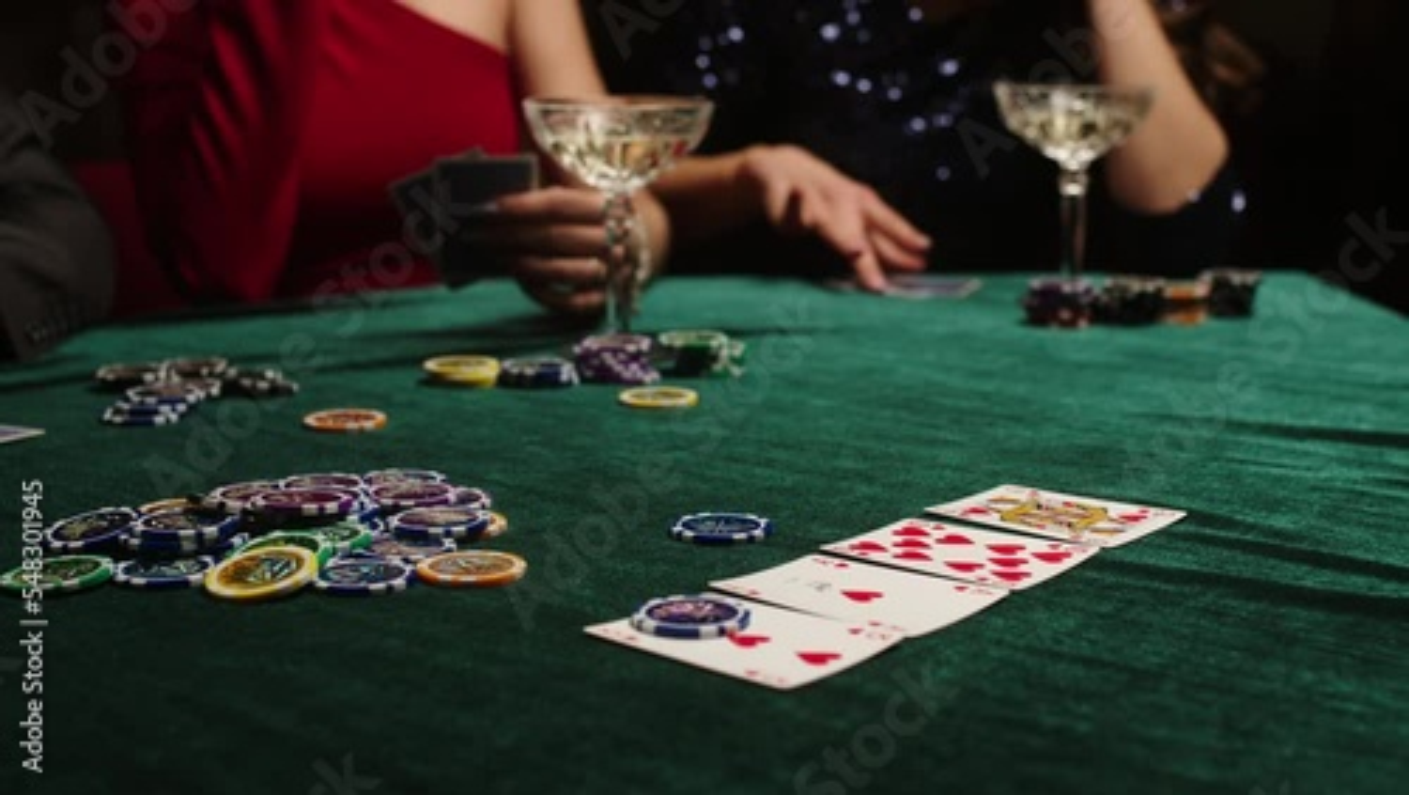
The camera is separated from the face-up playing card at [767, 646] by 0.76 metres.
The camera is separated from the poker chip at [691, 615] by 0.77 metres.
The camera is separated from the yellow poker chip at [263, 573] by 0.82 metres.
